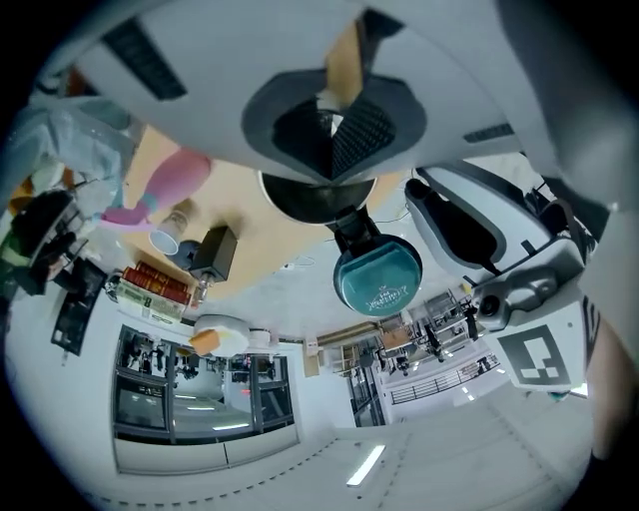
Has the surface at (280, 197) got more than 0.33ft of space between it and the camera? Yes.
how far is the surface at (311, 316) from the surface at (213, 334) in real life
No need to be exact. 5ft.
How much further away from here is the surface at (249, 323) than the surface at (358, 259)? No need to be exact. 7ft.
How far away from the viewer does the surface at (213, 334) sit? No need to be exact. 6ft.
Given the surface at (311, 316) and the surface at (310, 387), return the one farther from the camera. The surface at (310, 387).
